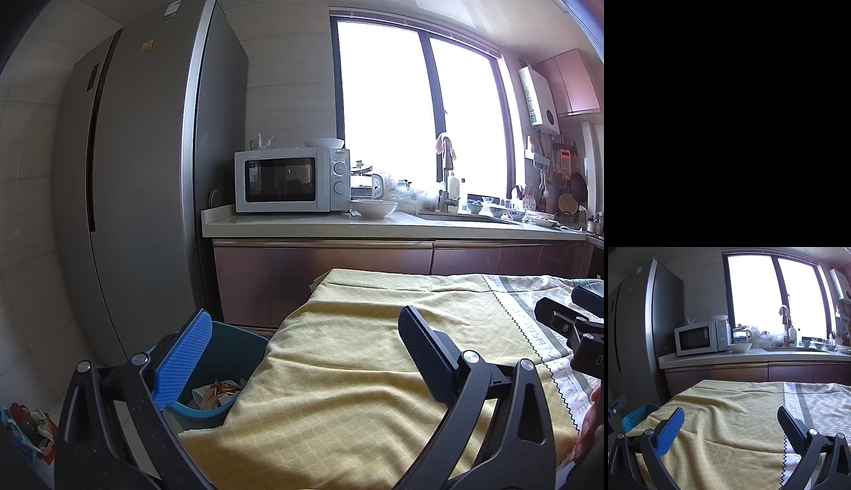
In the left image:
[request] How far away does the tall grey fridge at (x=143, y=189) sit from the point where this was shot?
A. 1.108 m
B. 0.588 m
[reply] B.
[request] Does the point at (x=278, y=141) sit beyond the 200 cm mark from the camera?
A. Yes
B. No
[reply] B.
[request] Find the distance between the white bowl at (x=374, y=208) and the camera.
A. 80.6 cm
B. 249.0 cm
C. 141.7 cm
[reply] A.
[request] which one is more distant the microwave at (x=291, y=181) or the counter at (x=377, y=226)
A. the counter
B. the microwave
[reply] B.
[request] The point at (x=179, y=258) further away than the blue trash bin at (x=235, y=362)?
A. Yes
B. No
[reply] A.
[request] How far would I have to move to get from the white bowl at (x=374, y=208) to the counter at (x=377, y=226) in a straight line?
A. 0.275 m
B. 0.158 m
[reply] B.
